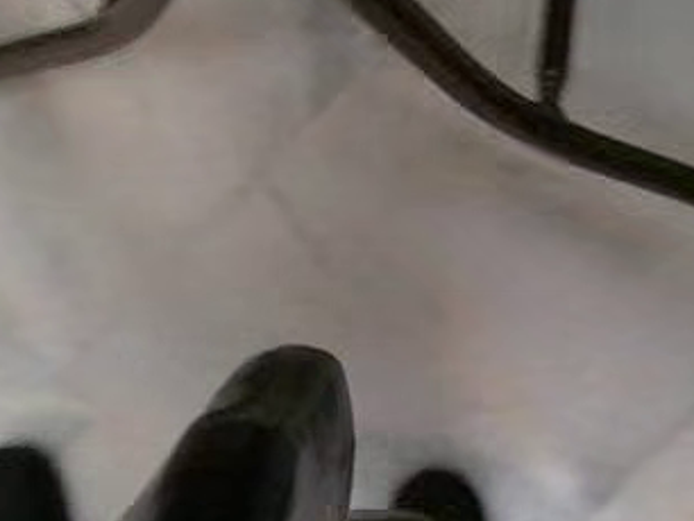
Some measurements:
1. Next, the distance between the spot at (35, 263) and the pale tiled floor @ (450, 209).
29.1 centimetres
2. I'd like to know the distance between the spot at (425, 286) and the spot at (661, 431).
18.4 centimetres
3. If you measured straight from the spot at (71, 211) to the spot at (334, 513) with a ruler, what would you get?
60.9 centimetres
